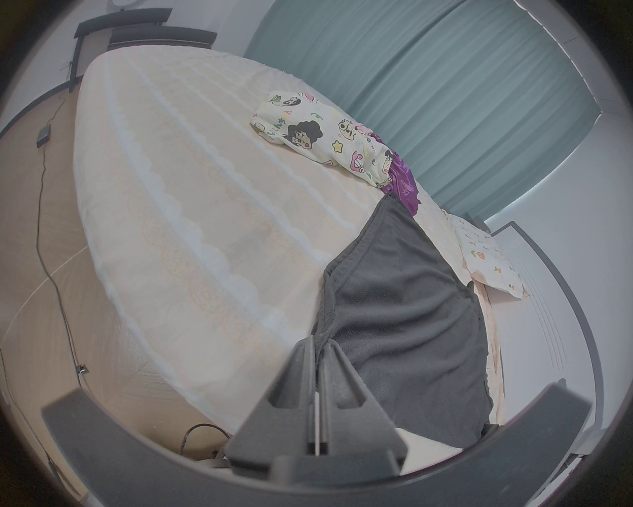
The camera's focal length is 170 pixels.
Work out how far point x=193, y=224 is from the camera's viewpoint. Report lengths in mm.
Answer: It's roughly 108 mm from the lens.
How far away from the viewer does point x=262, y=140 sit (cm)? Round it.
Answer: 22 cm.
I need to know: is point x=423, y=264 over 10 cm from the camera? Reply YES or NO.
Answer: YES
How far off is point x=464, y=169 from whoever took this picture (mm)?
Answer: Roughly 1082 mm from the viewpoint.
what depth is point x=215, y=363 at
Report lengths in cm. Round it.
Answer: About 8 cm from the camera.
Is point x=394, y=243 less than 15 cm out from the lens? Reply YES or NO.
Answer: NO
